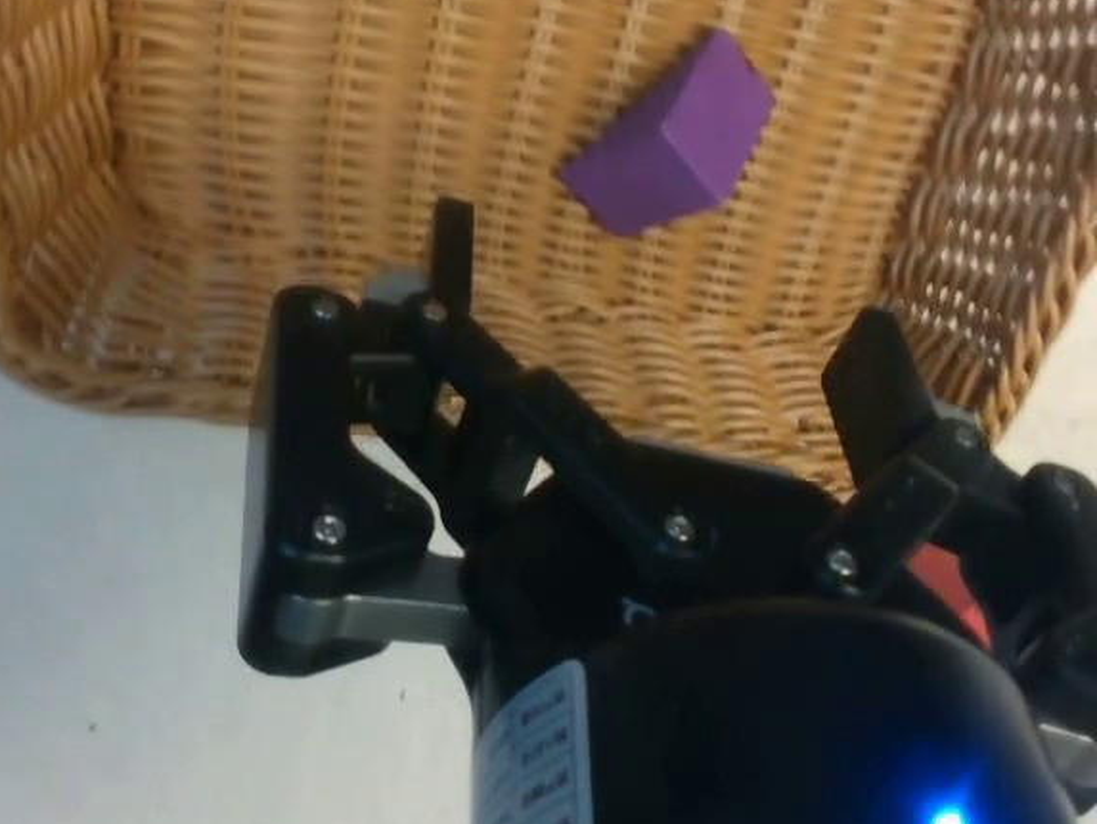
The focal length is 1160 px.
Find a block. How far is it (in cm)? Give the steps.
Location: (672, 135)
Edges: (601, 225), (759, 74)
Span in the image = √((759 - 601)² + (225 - 74)²) = 219 px
True span ≈ 5.9 cm
Distance from the camera = focal length · true span / span in the image = 1160 · 5.9 / 219 = 31.3 cm
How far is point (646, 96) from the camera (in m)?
0.324
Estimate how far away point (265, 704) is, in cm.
43.2
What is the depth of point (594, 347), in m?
0.351
